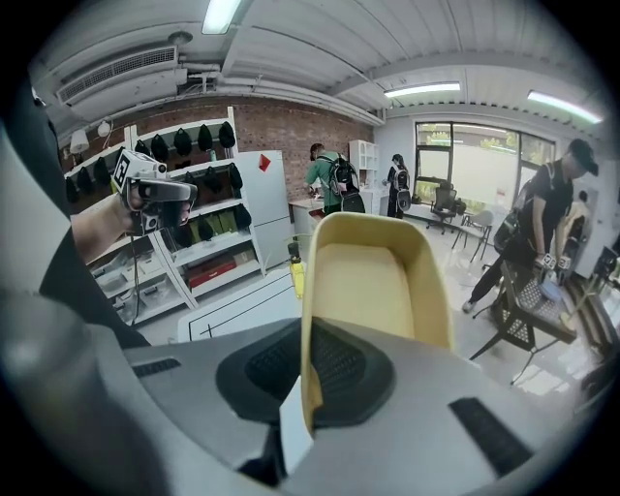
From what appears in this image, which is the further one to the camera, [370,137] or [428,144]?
[370,137]

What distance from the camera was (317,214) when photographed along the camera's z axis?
7.747 ft

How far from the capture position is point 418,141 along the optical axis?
269.5 centimetres

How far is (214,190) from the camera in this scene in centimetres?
125.0

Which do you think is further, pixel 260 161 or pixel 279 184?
pixel 279 184

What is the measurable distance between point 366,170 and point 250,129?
2894mm

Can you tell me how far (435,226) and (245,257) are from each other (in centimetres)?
409.0

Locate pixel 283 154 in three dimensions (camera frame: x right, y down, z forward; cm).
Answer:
(-41.6, -153.0, 218.8)

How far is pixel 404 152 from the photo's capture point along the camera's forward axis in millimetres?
2979

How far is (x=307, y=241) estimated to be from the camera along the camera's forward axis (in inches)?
98.61

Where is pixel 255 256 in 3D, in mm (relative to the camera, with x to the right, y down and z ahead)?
(-749, 139, 1995)

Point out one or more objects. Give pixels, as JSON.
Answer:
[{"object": "container", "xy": [373, 286]}]

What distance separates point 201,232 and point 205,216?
37.4cm

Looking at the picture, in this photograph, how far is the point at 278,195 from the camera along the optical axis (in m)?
1.753

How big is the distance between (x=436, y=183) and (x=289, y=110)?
3773 millimetres

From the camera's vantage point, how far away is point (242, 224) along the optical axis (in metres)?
1.538

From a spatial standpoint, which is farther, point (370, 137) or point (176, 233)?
point (370, 137)

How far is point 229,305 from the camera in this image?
19.43 inches
